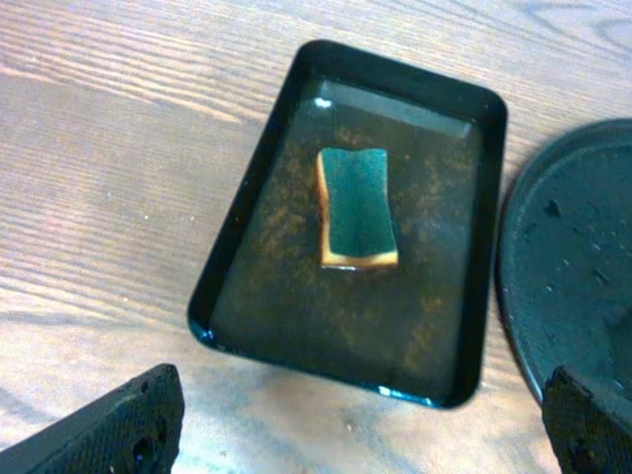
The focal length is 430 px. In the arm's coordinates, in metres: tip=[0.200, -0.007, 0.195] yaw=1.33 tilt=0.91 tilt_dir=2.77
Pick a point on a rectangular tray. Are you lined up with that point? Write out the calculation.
Rectangular tray: pixel (374, 328)
Spot straight below the gripper: (308, 422)
Gap right in the picture: about 0.042 m
Gap up in the picture: about 0.063 m
Picture right, in the arm's axes = (cos(yaw), sin(yaw)) = (cos(1.33), sin(1.33)) = (0.238, 0.971)
Picture up, in the arm's axes = (-sin(yaw), cos(yaw)) = (-0.971, 0.238)
Move = gap right * picture right + gap up * picture up = 0.042 * (0.238, 0.971) + 0.063 * (-0.971, 0.238) = (-0.051, 0.056) m
Goal = tip + move = (0.200, -0.007) + (-0.051, 0.056) = (0.149, 0.049) m
Length of the move = sqrt((-0.051)^2 + 0.056^2) = 0.076 m
Lined up (within 0.02 m)? 0.076 >= 0.02, so no
